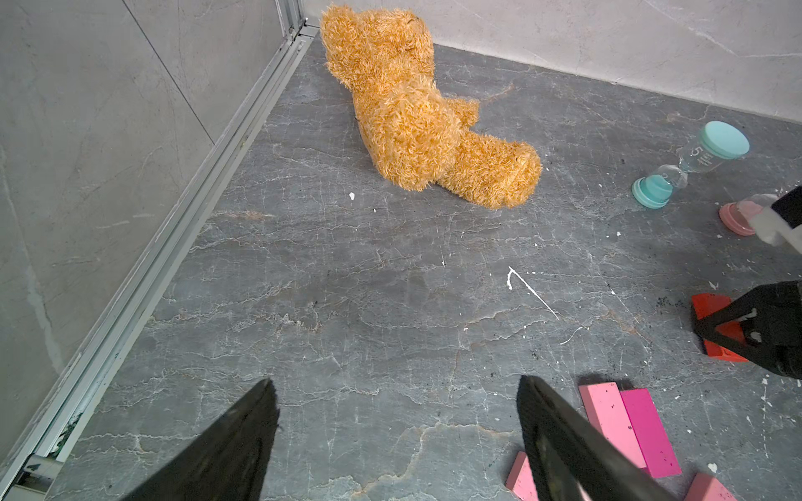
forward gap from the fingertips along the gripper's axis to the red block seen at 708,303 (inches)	6.6
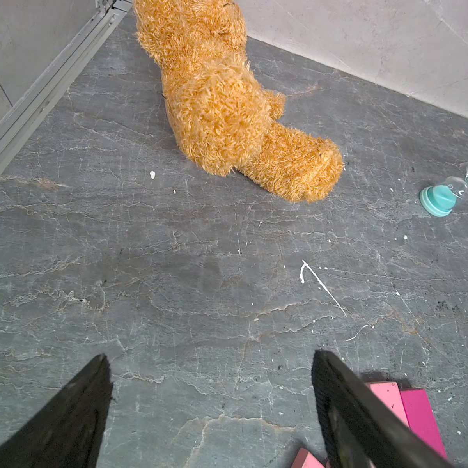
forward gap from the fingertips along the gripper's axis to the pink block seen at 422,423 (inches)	2.8
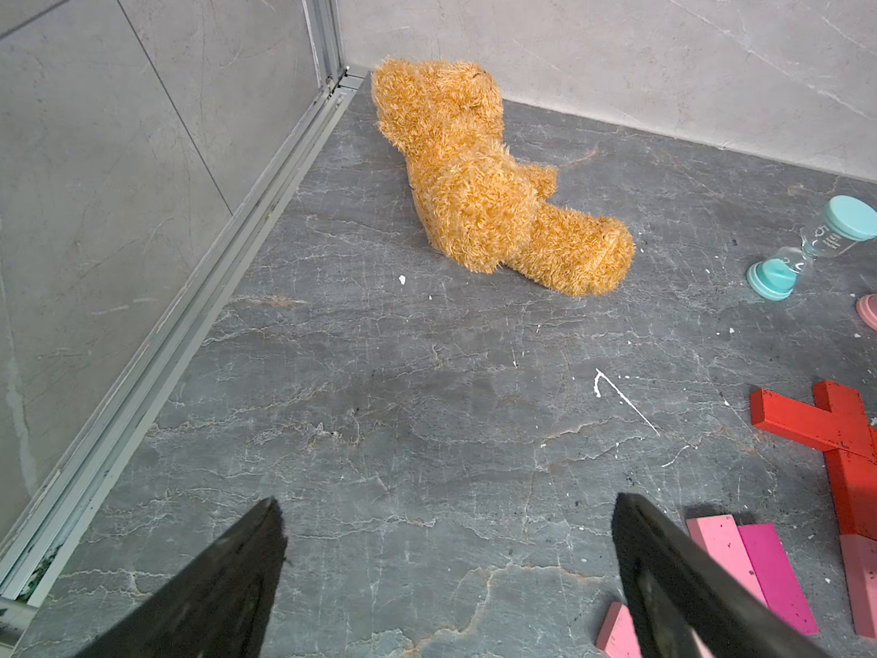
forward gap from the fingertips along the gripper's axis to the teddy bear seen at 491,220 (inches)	6.1
